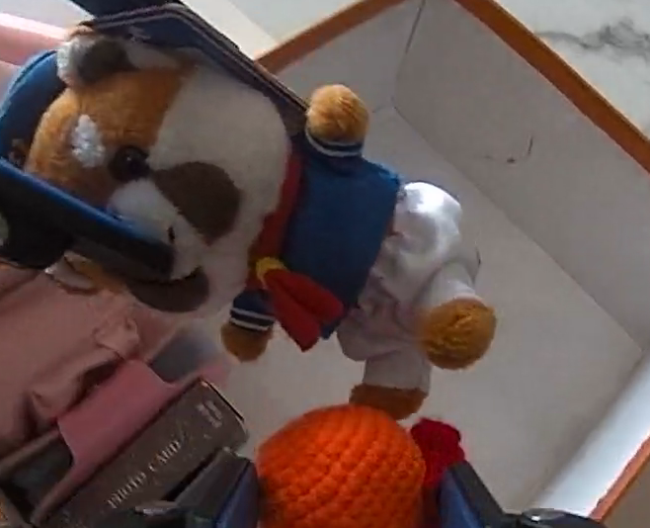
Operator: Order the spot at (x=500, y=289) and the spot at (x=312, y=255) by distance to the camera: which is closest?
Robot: spot at (x=312, y=255)
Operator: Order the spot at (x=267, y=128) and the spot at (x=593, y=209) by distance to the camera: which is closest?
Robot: spot at (x=267, y=128)
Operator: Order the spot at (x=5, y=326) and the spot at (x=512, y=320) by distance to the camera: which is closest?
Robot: spot at (x=5, y=326)
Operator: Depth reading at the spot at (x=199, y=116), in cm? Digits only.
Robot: 14.8
